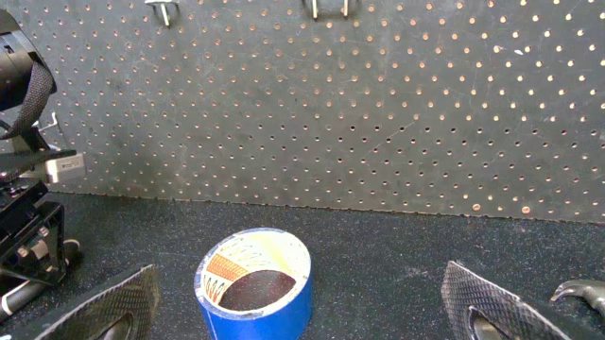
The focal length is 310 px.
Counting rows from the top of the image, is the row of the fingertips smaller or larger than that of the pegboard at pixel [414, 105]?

The row number is larger for the fingertips.

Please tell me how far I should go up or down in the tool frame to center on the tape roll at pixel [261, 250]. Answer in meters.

Move the gripper 0.122 meters down.

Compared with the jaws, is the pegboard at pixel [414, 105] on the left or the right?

Right, that's it.

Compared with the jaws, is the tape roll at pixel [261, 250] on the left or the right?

Left, that's it.

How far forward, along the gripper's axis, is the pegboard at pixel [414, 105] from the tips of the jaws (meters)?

Roughly 0.238 meters.

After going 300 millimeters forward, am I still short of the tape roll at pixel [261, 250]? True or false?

False.

